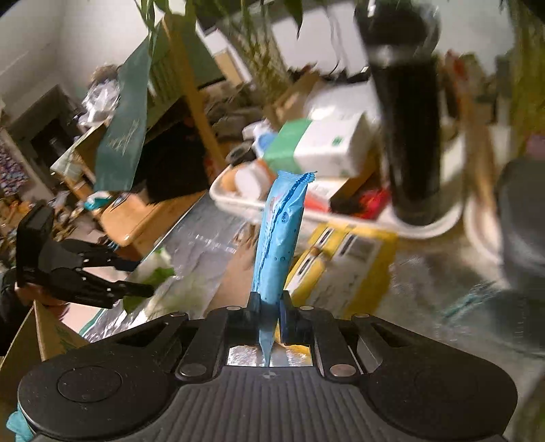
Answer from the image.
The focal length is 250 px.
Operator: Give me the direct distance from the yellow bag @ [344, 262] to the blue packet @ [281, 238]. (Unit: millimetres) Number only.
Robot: 145
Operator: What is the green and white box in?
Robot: The green and white box is in a pale tray with other items.
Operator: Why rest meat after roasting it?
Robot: Resting lets the juices settle back through the meat, so less runs out when it is carved.
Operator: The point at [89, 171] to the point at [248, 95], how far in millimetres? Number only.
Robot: 751
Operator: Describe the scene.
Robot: A black gripper holds a slim packet upright over a cluttered surface covered in clear plastic. Behind it are a tray of assorted items, a yellow package and a tall dark cylinder. On the left, another black device stands near some cardboard, with more clutter in the blurry background.
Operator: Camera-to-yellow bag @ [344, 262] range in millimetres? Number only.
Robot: 227
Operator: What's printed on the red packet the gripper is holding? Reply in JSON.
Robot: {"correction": "The packet in the gripper is blue, not red.", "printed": "small pale markings, too unclear to read"}
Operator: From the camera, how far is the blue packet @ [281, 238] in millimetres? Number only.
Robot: 99
